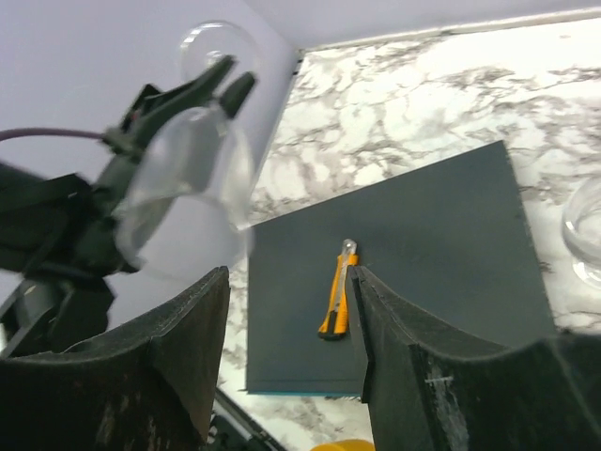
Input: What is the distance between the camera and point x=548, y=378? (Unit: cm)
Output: Approx. 3.3 cm
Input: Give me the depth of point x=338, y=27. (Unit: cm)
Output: Approx. 71.1 cm
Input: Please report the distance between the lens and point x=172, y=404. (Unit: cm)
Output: Approx. 8.4 cm
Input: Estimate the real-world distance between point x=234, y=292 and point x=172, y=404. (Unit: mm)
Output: Approx. 668 mm
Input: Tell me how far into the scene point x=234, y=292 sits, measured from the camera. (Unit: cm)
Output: Approx. 73.7 cm
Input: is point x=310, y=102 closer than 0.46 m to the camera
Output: No
